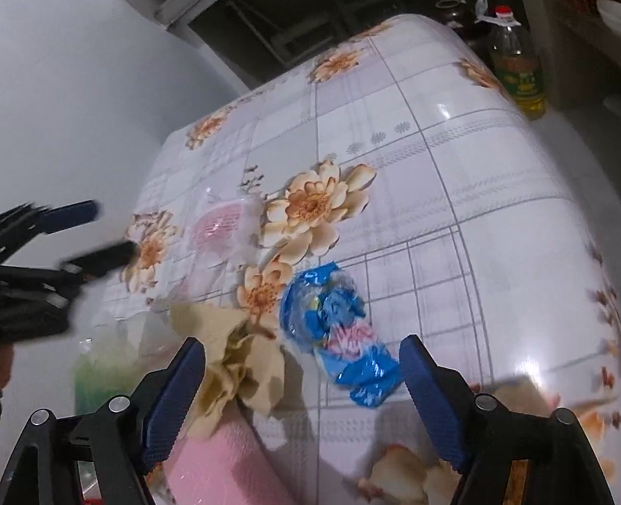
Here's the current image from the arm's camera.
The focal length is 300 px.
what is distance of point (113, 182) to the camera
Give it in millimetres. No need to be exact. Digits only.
501
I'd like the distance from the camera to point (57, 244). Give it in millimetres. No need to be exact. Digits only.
375
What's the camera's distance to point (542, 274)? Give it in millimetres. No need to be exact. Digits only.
128
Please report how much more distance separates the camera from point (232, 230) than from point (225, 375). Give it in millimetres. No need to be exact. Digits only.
129
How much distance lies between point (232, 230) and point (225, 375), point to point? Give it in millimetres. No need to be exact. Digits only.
162
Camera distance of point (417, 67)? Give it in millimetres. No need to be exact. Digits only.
276
